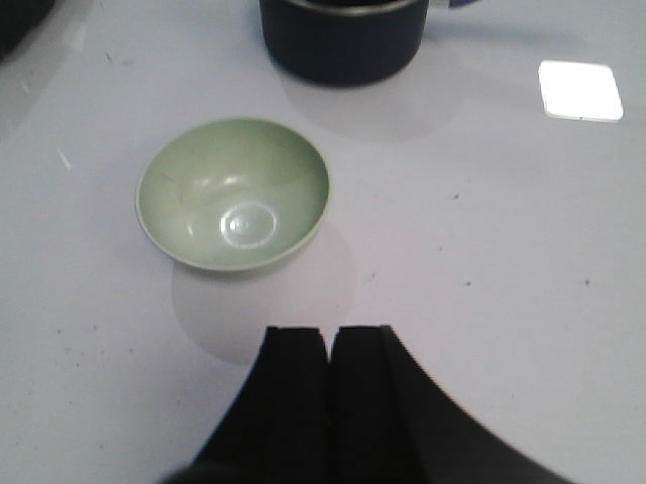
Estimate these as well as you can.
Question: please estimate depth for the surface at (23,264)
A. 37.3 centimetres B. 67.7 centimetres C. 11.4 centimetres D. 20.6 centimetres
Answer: A. 37.3 centimetres

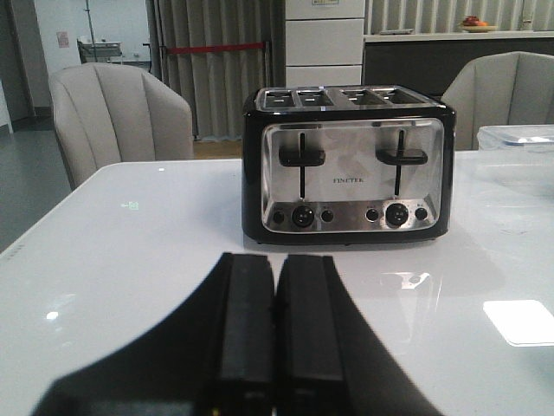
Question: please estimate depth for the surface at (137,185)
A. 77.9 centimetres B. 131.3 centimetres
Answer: A. 77.9 centimetres

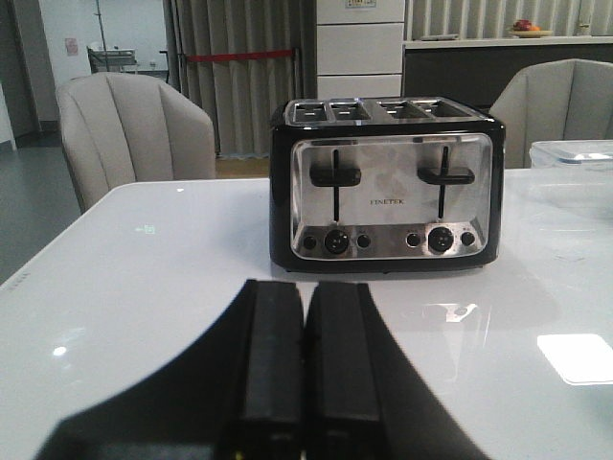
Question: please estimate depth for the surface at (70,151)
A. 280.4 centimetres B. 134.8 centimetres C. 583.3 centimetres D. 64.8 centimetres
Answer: B. 134.8 centimetres

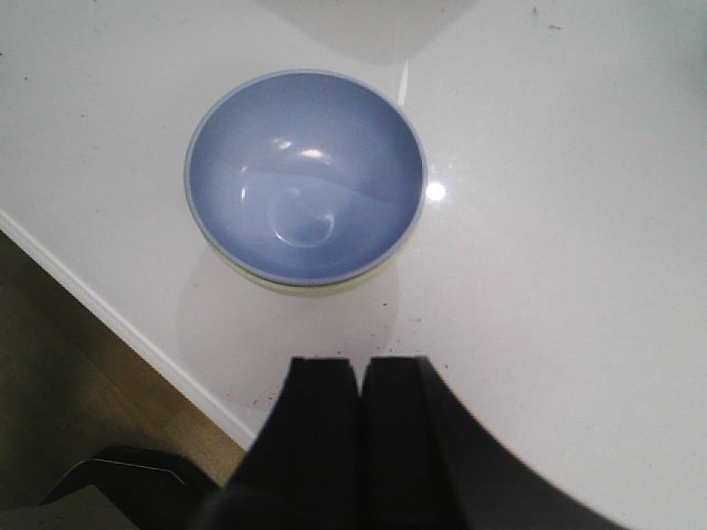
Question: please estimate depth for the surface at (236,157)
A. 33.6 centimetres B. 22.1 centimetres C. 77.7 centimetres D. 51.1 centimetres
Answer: A. 33.6 centimetres

